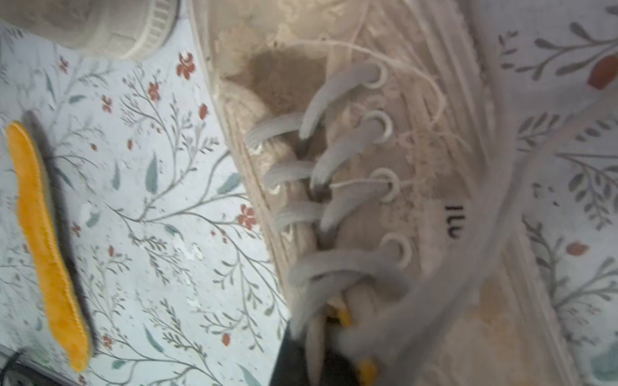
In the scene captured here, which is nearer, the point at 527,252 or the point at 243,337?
the point at 527,252

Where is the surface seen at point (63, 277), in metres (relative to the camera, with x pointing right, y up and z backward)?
(-0.232, -0.072, -0.333)

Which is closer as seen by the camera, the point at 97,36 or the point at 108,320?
the point at 97,36

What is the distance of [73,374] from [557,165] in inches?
19.49

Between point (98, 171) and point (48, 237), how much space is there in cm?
8.8

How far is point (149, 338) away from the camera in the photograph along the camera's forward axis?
0.996 ft

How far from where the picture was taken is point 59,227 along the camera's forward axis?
1.122 feet

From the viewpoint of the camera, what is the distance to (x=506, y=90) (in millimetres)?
125

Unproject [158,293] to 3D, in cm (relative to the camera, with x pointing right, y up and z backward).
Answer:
(-11.9, -7.2, -28.0)

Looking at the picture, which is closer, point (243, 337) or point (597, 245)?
point (597, 245)

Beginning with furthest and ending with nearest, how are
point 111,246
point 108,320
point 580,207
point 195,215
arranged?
point 108,320 > point 111,246 > point 195,215 > point 580,207

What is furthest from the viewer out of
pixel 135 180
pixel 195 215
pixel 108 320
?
pixel 108 320

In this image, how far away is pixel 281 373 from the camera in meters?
0.08

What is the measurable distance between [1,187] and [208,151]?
1.130 feet

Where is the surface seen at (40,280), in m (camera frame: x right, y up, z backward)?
(-0.263, -0.078, -0.347)

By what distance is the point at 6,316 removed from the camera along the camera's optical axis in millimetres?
481

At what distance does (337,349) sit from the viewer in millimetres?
81

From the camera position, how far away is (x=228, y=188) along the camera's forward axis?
0.21 metres

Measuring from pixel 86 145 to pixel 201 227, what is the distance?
13.8 centimetres

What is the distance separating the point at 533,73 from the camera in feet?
0.39

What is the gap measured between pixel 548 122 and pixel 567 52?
2.4cm

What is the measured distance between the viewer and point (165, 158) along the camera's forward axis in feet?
0.77

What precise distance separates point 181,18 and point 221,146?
0.252 ft
